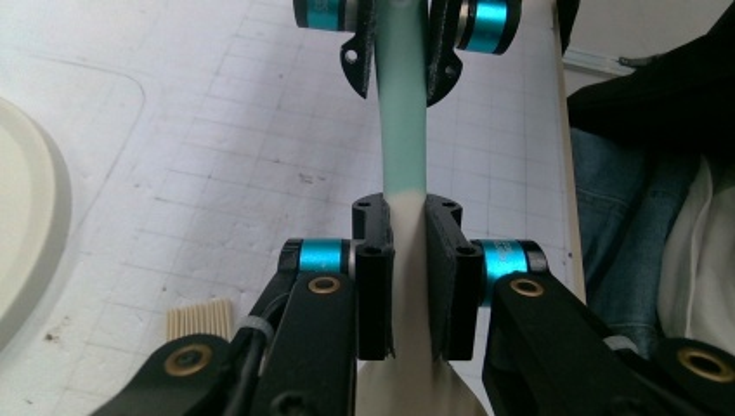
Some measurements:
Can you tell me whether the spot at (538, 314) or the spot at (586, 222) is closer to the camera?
spot at (538, 314)
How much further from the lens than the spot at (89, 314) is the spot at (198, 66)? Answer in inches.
3
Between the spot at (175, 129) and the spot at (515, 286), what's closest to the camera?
spot at (515, 286)
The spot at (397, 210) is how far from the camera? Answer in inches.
4
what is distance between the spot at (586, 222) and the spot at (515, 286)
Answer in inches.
12
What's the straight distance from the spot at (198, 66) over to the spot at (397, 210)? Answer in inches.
9
